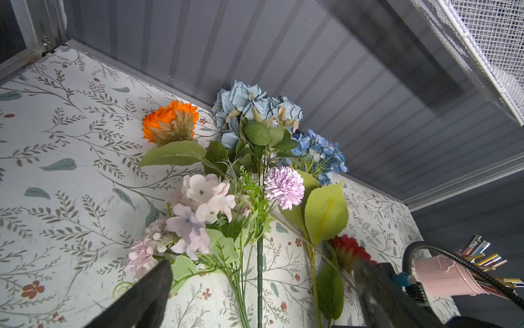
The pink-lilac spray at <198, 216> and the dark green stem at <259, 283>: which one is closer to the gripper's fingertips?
The pink-lilac spray
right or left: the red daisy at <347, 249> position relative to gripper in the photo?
Right
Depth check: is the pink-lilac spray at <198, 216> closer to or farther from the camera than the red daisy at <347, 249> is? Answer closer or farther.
Closer
